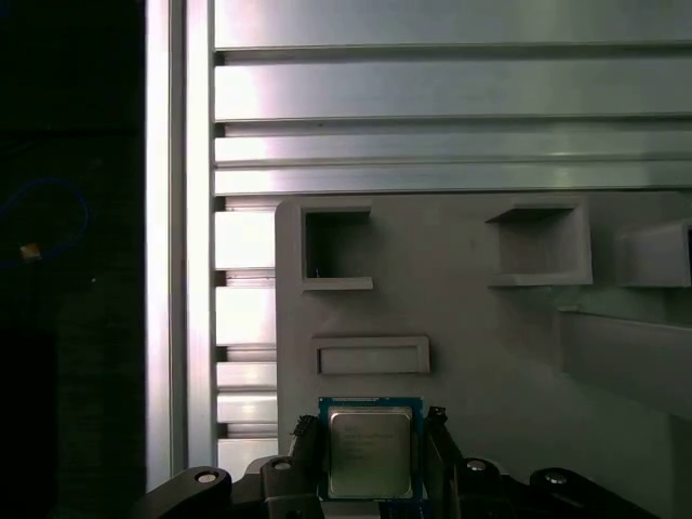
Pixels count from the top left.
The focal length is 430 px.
Is the camera more than 0.12 m away from pixel (214, 400)? Yes
Is the camera more than 0.4 m away from the grey fixture plate seen at (476, 325)? No
Is the camera more than 0.3 m away from the cpu seen at (370, 452)? No
Is the camera more than 3 m away from pixel (109, 267)? No
Is the camera more than 0.4 m away from pixel (302, 270)? No
Is the camera more than 0.6 m away from pixel (199, 63)? No
